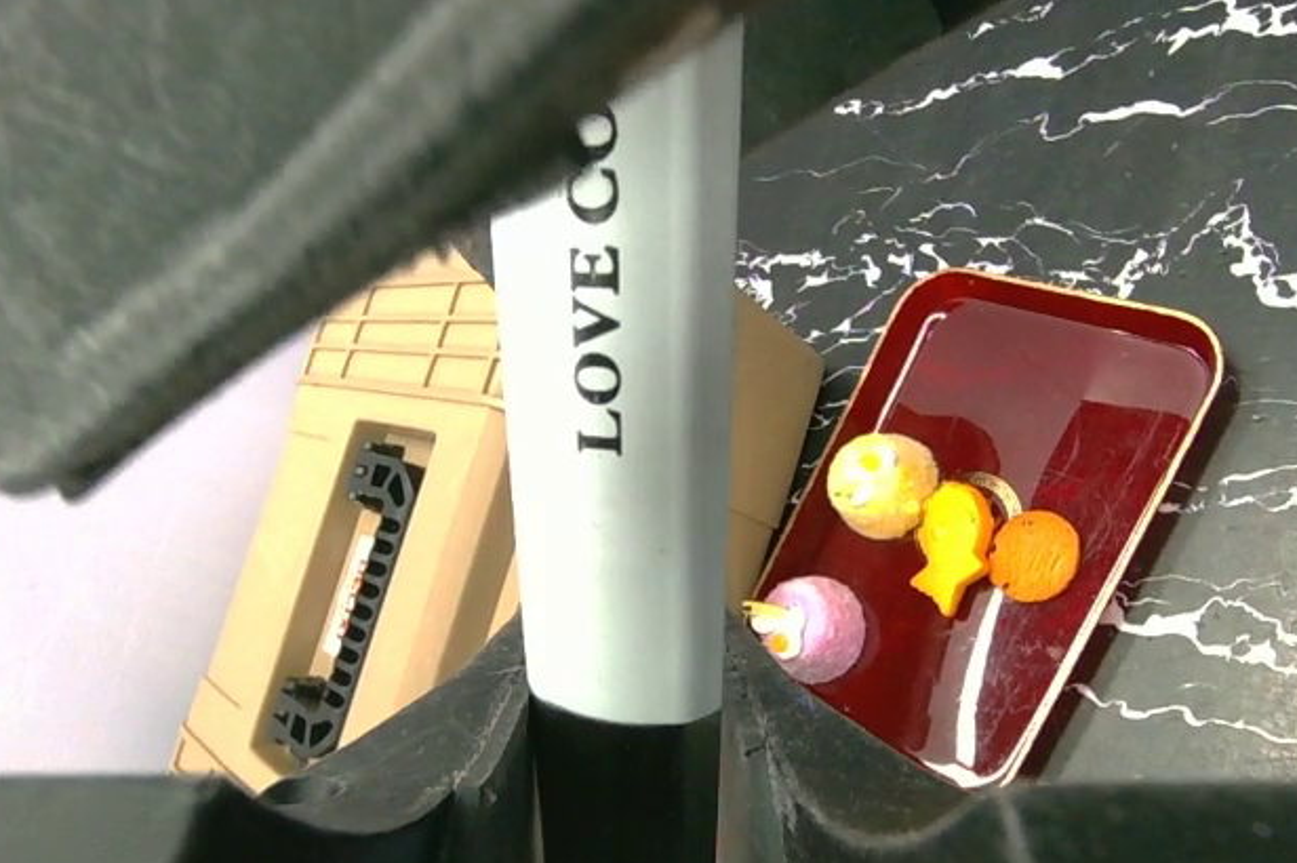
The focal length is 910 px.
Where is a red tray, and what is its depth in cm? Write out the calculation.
Location: (1051, 384)
Edge pixels: (838, 427), (1120, 574)
Span in the image = sqrt((1120 - 838)**2 + (574 - 427)**2) = 318 px
Actual span ~ 16.1 cm
Depth = focal length * actual span / span in the image = 910 * 16.1 / 318 = 46.1 cm
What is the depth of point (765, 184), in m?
0.613
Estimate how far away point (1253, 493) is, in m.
0.373
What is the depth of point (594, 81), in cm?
3.4
